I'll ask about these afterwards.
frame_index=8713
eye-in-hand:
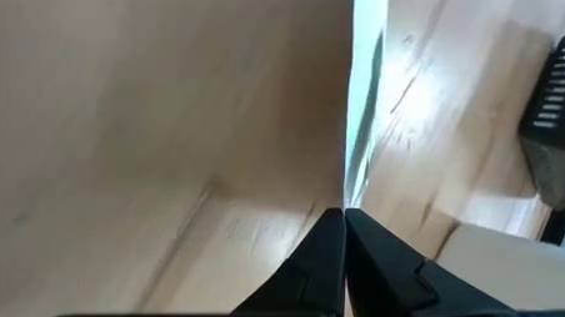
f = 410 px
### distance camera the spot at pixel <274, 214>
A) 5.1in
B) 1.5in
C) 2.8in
A) 5.1in

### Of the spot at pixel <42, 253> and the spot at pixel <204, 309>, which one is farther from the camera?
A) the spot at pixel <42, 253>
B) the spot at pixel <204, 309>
B) the spot at pixel <204, 309>

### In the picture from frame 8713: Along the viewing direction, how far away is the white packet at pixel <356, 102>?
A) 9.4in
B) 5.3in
B) 5.3in

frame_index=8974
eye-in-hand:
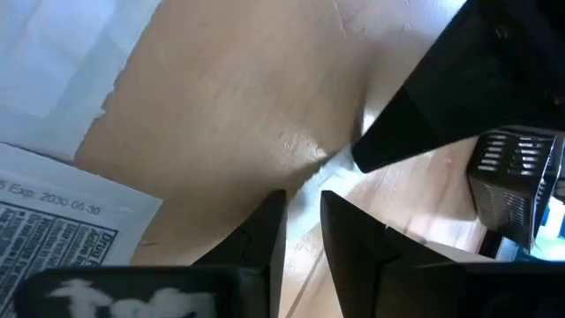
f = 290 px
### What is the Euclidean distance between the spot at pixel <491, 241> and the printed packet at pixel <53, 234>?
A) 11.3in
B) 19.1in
B) 19.1in

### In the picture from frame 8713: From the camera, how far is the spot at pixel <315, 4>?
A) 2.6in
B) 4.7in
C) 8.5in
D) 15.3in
B) 4.7in

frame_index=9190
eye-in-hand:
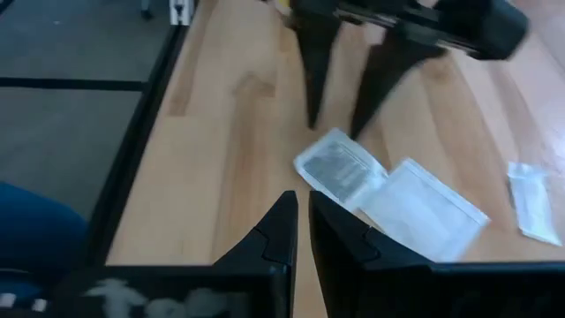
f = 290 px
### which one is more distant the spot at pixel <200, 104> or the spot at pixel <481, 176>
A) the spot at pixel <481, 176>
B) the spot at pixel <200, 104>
B) the spot at pixel <200, 104>

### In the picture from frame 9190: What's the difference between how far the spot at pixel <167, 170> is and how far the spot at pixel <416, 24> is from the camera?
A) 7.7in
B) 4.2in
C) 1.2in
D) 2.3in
C) 1.2in

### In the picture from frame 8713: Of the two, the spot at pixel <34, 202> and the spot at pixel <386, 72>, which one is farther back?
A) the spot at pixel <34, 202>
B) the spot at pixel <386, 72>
B) the spot at pixel <386, 72>

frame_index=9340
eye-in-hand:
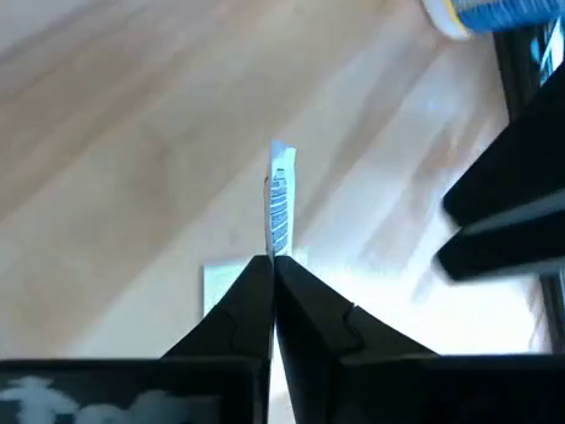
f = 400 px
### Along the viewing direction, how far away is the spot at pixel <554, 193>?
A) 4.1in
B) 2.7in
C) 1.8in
A) 4.1in

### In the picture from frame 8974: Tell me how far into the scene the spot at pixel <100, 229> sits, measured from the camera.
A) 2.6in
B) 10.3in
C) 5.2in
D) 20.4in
A) 2.6in

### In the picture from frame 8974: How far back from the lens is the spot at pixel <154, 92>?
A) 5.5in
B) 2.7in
B) 2.7in

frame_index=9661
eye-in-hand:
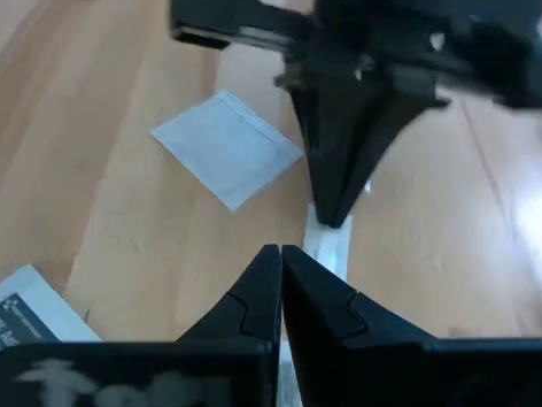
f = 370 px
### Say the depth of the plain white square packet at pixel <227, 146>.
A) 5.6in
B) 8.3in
B) 8.3in

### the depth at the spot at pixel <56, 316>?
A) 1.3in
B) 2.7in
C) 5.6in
C) 5.6in

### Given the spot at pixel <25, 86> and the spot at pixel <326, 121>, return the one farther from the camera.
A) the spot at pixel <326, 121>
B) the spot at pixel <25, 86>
B) the spot at pixel <25, 86>

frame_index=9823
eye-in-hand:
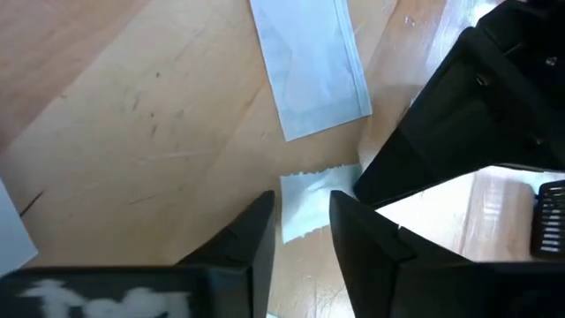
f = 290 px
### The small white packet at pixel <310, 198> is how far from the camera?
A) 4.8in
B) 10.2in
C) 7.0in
A) 4.8in

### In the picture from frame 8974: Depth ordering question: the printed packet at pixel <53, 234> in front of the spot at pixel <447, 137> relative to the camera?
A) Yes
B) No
A) Yes

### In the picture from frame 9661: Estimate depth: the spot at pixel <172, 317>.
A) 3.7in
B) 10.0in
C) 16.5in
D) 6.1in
D) 6.1in

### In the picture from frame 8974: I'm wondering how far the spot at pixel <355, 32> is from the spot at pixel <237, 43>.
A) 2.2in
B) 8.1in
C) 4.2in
A) 2.2in

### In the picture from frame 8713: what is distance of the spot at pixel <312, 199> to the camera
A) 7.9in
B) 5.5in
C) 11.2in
B) 5.5in

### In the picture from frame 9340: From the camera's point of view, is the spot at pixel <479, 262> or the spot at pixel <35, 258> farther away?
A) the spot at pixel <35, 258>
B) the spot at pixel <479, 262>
B) the spot at pixel <479, 262>

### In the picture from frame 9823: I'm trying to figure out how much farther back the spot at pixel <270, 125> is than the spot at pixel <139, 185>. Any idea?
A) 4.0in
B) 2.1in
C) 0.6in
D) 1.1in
D) 1.1in

